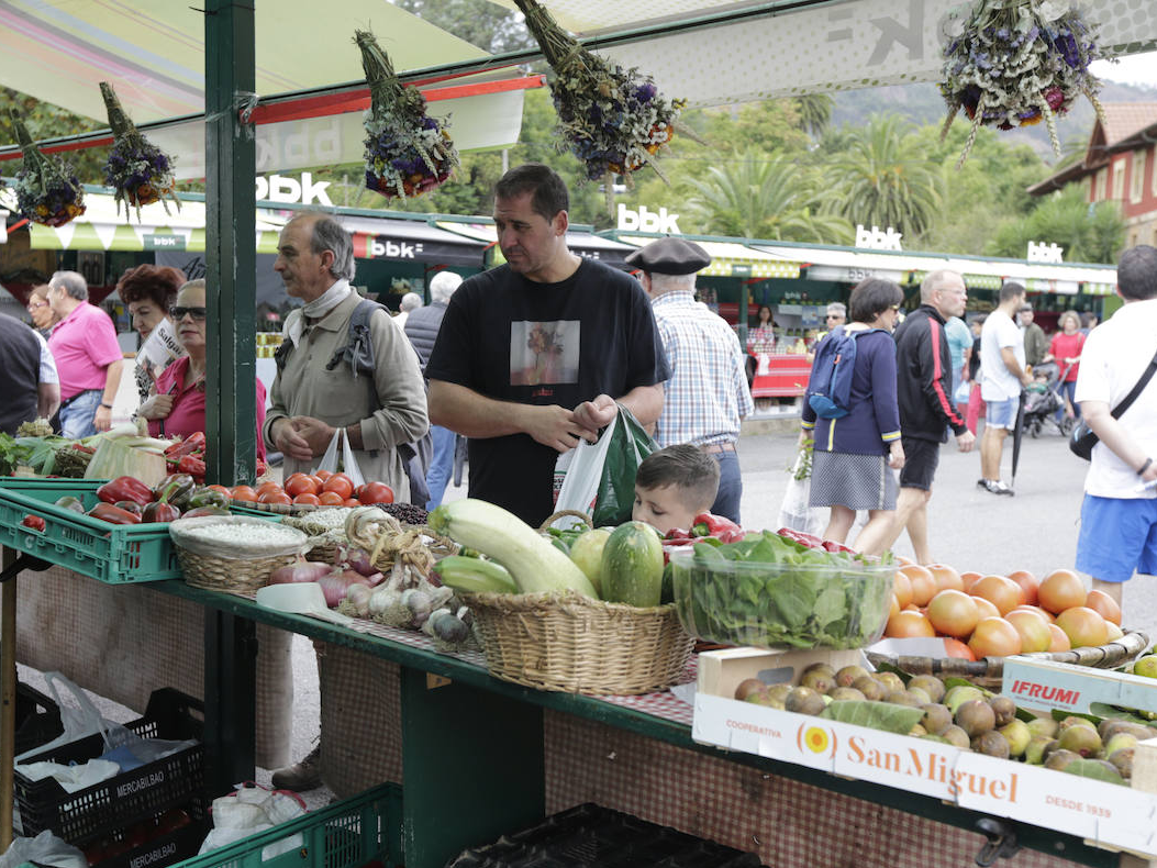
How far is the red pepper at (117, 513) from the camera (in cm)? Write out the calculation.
Opposite edges: (92, 507), (138, 522)
Real size ≈ 12.6 cm
Size in the image = √((138 − 92)² + (522 − 507)²) = 48 px
Focal length ≈ 1280 px
Distance = focal length × real size ÷ size in the image = 1280 × 12.6 ÷ 48 = 336.0 cm
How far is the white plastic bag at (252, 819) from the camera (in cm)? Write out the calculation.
Opposite edges: (202, 843), (302, 843)
Real size ≈ 26.6 cm
Size in the image = 302 − 202 = 100 px
Distance = focal length × real size ÷ size in the image = 1280 × 26.6 ÷ 100 = 340.5 cm
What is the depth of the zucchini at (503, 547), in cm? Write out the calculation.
Opposite edges: (457, 501), (594, 597)
Real size ≈ 31.3 cm
Size in the image = √((594 − 457)² + (597 − 501)²) = 167 px
Distance = focal length × real size ÷ size in the image = 1280 × 31.3 ÷ 167 = 239.9 cm
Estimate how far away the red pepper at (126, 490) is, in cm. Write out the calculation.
Opposite edges: (96, 493), (155, 495)
Real size ≈ 16.4 cm
Size in the image = √((155 − 96)² + (495 − 493)²) = 59 px
Distance = focal length × real size ÷ size in the image = 1280 × 16.4 ÷ 59 = 355.8 cm
